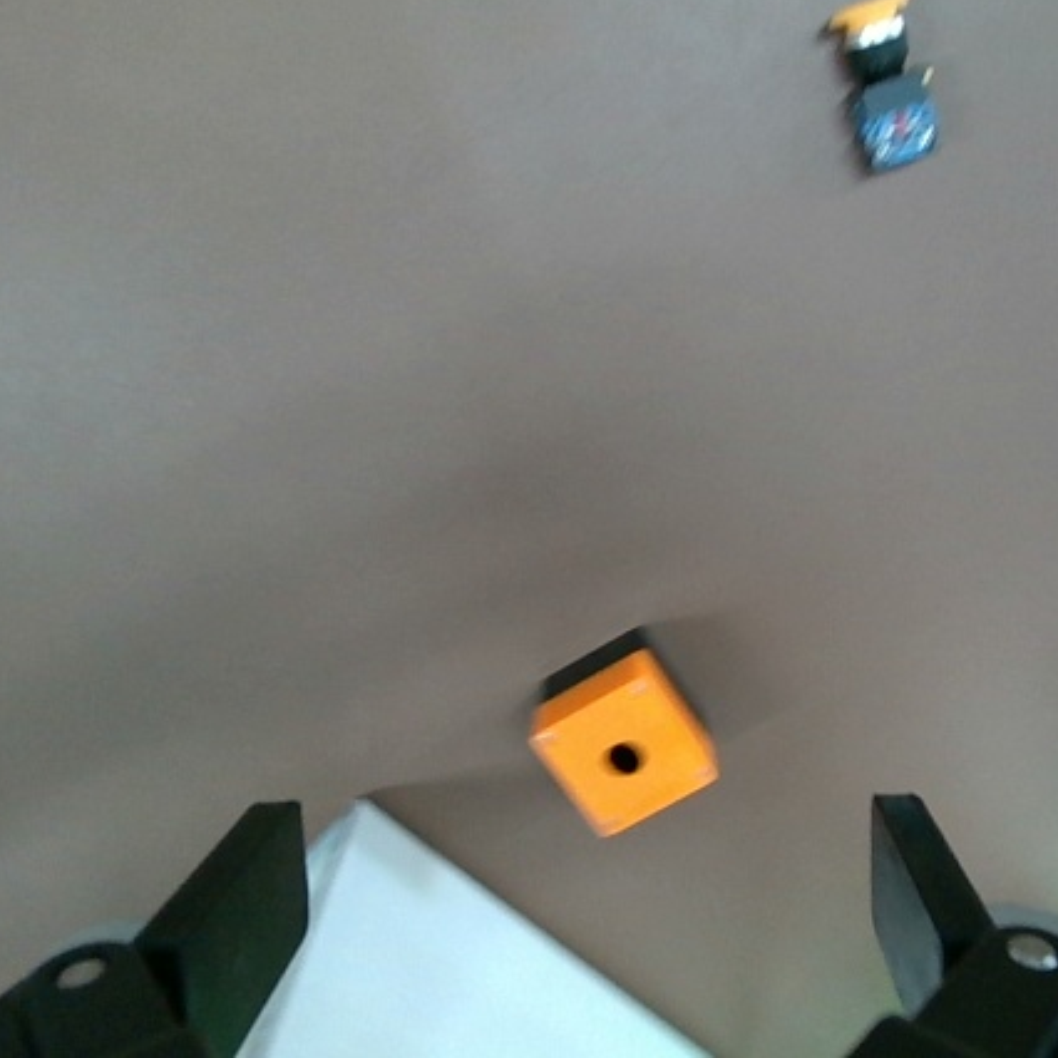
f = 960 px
[INFO] the orange box physical width: 8.2 cm
[INFO] sensor-to-orange box distance: 52.1 cm
